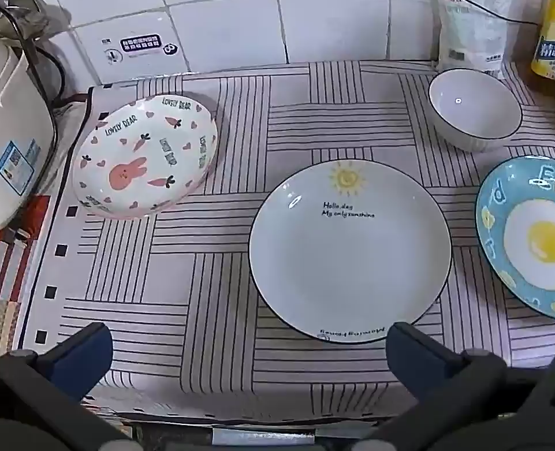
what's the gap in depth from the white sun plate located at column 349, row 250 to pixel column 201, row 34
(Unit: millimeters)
120 mm
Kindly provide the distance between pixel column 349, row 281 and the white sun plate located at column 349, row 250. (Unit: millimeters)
35 mm
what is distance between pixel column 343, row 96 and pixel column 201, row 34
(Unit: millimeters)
214 mm
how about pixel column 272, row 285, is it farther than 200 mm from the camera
yes
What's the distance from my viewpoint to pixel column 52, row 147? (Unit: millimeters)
566 mm
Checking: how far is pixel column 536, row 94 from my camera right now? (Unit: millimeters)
527 mm
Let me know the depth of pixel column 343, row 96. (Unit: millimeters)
554 mm
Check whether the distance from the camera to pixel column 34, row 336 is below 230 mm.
no
